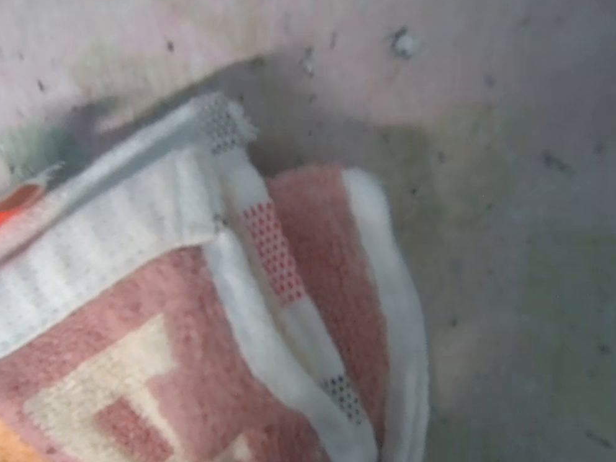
Question: the depth at the spot at pixel (156, 83) (centimetres)?
Answer: approximately 9.1 centimeters

Question: Can you tell how far the spot at pixel (514, 454) is from the camera (centimetres)?
Answer: approximately 8.1 centimeters

Question: Give the depth of the spot at pixel (430, 219) relative to the camera. (in centimetres)
Answer: approximately 7.8 centimeters

